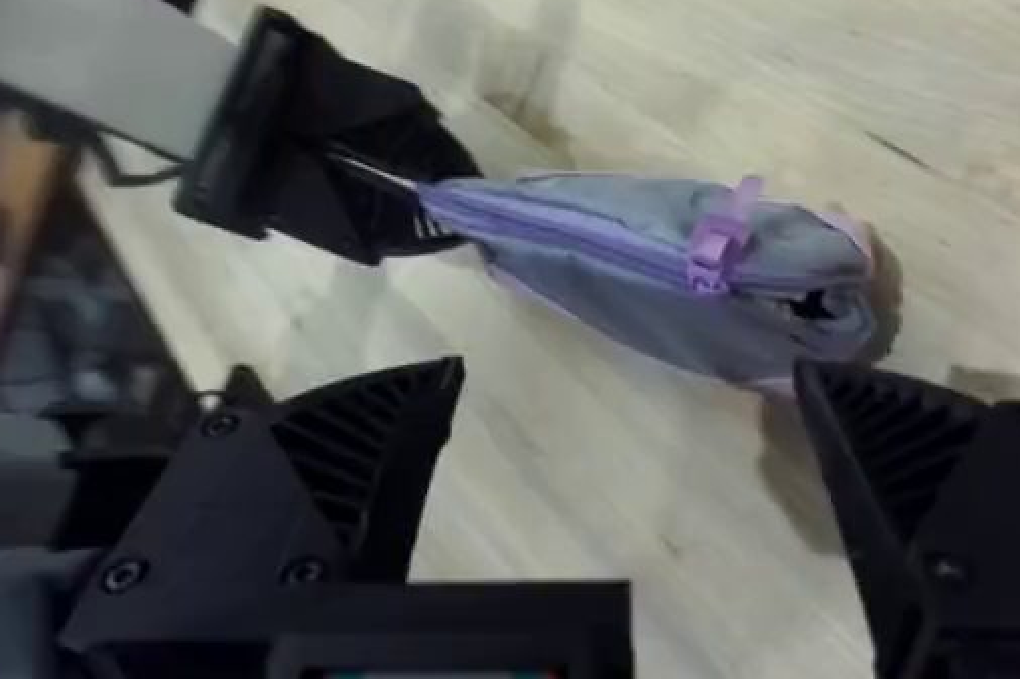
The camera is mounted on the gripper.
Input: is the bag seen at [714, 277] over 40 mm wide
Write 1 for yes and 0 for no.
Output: 1
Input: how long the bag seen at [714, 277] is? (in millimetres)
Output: approx. 158 mm
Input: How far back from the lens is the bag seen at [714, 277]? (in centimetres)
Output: approx. 23.8 cm
